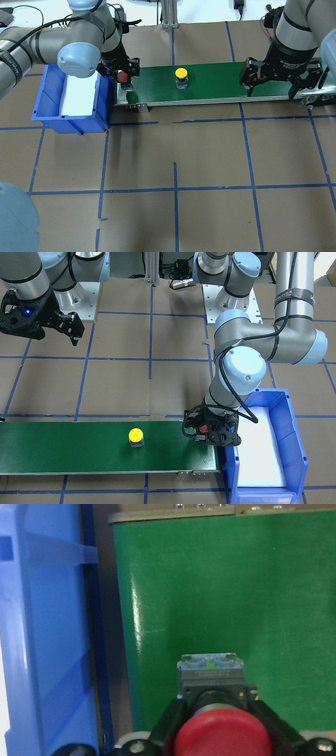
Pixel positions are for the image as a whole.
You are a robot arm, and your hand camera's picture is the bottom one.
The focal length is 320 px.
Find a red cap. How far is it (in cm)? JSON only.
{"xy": [224, 738], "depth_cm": 11.8}
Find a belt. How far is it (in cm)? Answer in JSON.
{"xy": [278, 607], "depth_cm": 21.1}
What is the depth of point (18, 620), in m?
0.14
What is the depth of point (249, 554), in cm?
20.5
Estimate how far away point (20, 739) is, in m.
0.14
